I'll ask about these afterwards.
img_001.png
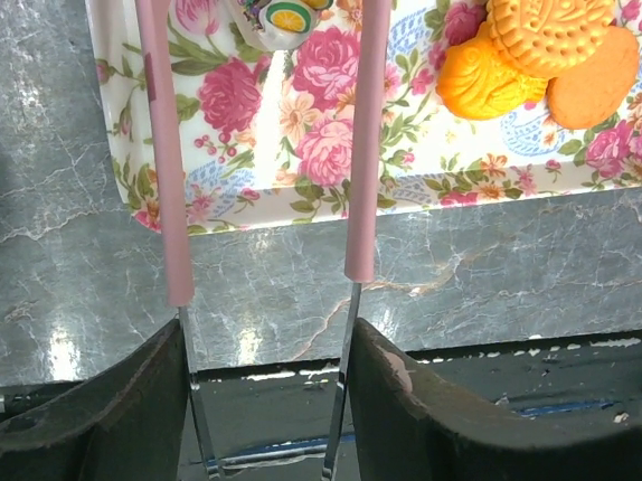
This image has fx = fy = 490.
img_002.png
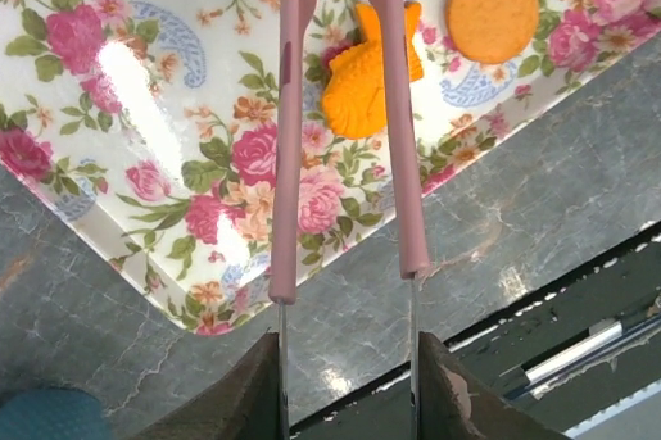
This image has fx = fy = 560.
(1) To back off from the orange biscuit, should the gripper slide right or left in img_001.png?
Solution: Left
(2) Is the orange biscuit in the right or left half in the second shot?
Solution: Right
